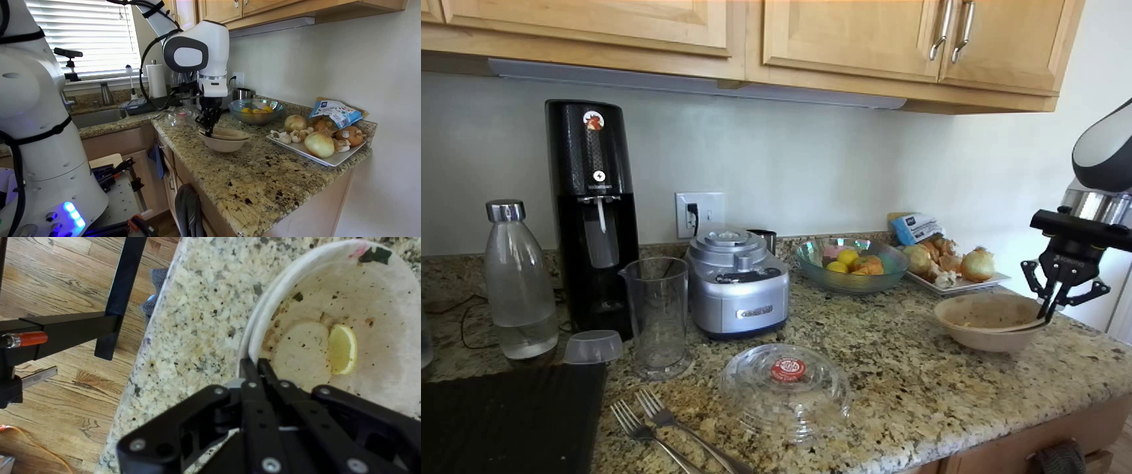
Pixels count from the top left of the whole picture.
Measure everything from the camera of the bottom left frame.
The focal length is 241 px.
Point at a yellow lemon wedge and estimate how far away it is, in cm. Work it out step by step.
Position in the image: (343, 349)
Edge pixels: (342, 324), (342, 374)
Size in the image = 374 - 324 = 50 px
True size ≈ 4.8 cm
Depth = focal length * true size / size in the image = 241 * 4.8 / 50 = 23.1 cm
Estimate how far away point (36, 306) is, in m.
1.13
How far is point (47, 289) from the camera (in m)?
1.12
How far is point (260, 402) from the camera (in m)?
0.10
